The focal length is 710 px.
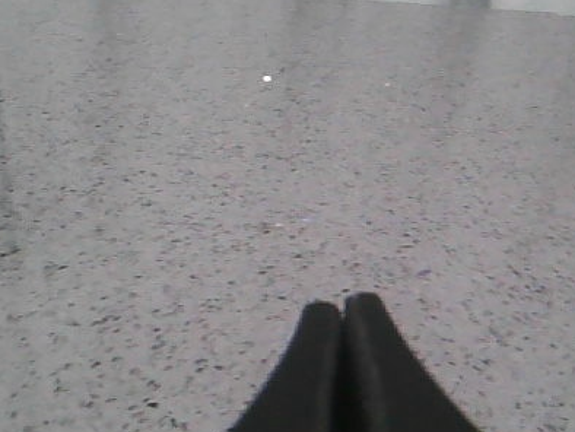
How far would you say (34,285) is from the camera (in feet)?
0.831

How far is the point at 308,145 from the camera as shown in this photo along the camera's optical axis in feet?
1.166

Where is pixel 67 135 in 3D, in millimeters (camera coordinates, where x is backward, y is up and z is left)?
(-354, 40, 105)

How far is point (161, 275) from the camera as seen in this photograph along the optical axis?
0.260 meters

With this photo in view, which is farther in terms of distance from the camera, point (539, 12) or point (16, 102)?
point (539, 12)

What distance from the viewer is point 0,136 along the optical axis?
349 mm

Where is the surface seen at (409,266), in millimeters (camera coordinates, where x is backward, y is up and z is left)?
(-269, -19, -46)

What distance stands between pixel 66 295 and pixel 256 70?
9.08 inches

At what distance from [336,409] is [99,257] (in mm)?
197

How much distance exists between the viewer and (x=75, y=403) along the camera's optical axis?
0.209m

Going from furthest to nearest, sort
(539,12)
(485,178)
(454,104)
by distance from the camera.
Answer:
1. (539,12)
2. (454,104)
3. (485,178)

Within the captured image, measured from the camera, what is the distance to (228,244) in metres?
0.278

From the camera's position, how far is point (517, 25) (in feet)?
1.837

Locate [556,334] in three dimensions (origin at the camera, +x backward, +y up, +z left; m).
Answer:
(-0.239, -0.040, -0.090)

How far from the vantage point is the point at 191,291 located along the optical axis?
253mm

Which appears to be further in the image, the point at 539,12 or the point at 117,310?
the point at 539,12

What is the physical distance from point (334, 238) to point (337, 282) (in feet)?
0.095

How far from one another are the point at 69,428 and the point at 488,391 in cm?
11.9

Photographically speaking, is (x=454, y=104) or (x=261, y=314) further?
(x=454, y=104)

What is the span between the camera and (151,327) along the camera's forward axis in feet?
0.777

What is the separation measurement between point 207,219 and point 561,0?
0.447 meters

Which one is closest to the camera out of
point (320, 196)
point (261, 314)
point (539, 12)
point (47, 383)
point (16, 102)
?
point (47, 383)

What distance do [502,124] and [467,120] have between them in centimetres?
1.9
